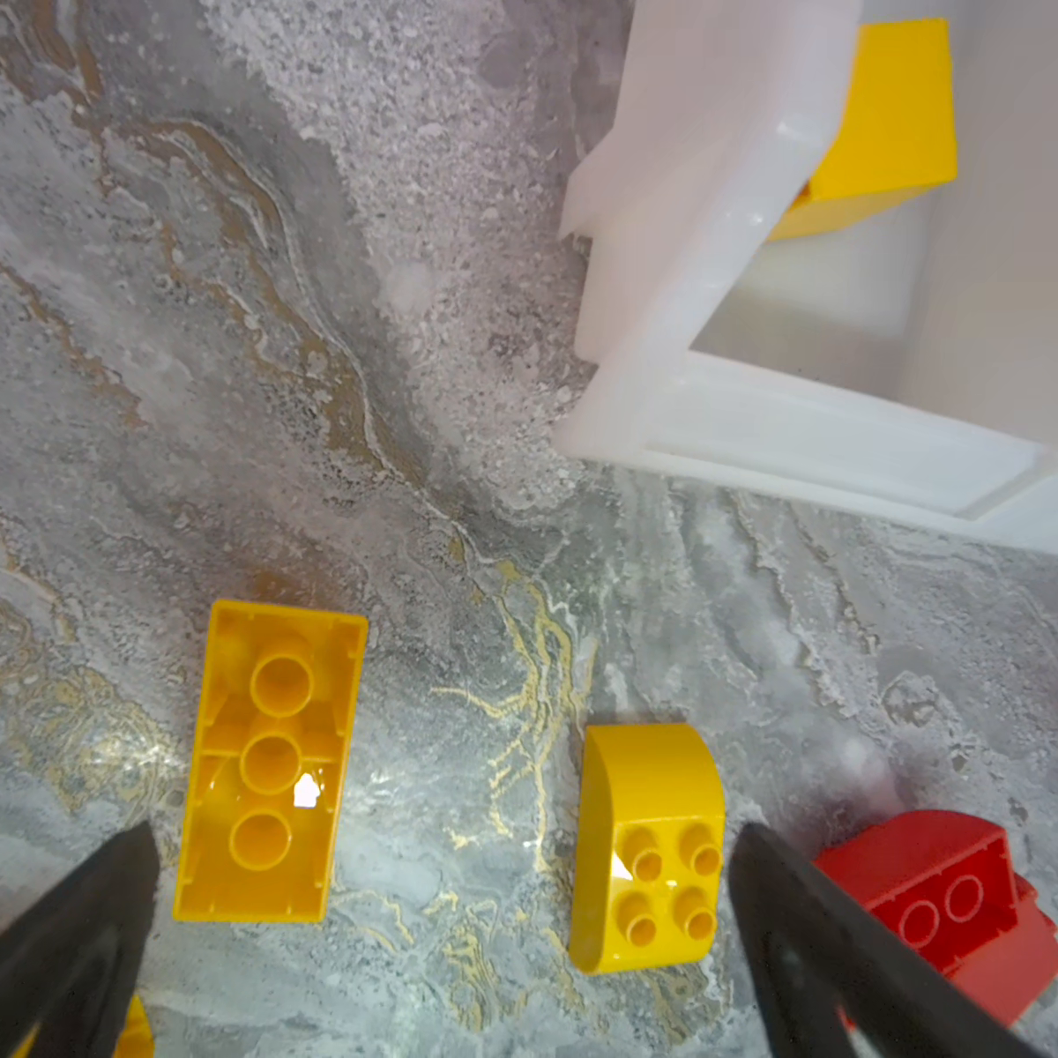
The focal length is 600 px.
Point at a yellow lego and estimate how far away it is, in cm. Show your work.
Pixel: (282, 663)
Edge pixels: (250, 921), (290, 608)
Size in pixels = √((290 - 250)² + (921 - 608)²) = 316 px
Actual size ≈ 6.5 cm
Distance from the camera = focal length × actual size / size in pixels = 600 × 6.5 / 316 = 12.3 cm
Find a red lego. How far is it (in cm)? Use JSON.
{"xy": [928, 868], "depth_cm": 16.6}
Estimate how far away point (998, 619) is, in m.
0.192
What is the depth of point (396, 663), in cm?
15.3
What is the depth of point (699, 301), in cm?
9.6
